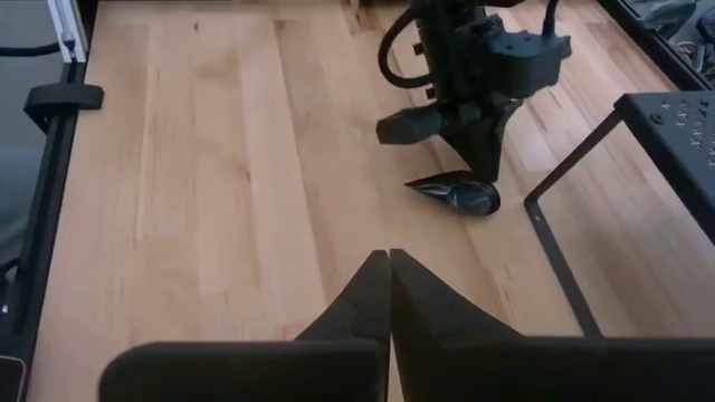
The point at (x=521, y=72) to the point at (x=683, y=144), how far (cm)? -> 10.7 cm
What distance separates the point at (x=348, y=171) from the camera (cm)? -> 34.4 cm
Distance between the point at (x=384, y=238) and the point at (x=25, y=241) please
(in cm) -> 27.7 cm
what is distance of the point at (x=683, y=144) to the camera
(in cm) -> 21.9 cm
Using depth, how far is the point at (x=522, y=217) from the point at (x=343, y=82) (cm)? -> 23.5 cm
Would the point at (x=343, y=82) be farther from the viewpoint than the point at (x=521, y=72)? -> yes
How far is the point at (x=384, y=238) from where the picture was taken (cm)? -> 31.3 cm
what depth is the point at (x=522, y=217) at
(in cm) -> 34.5 cm
